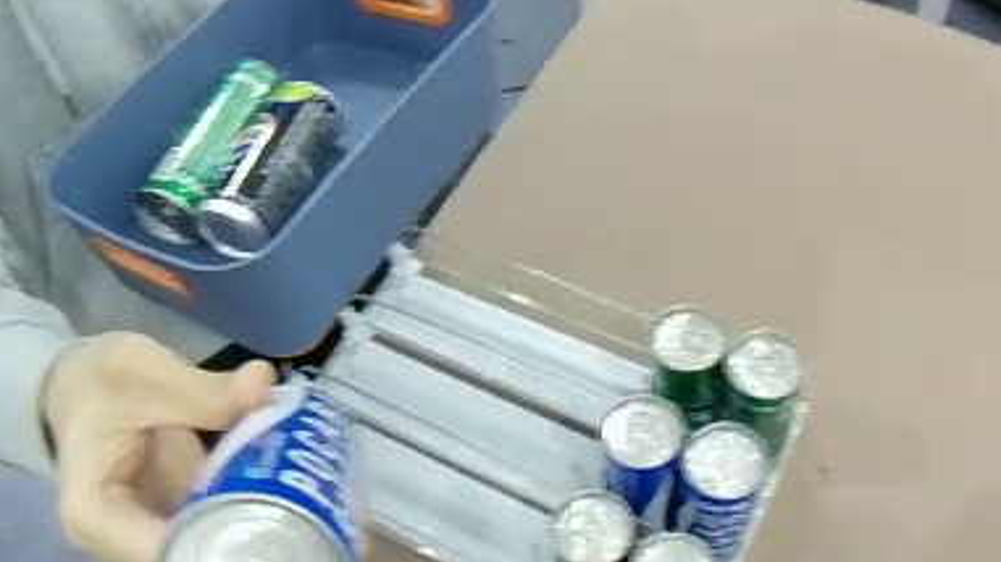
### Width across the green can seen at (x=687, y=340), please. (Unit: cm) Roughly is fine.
4

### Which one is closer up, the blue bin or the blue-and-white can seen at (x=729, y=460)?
blue-and-white can

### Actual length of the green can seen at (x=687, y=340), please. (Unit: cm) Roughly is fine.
8

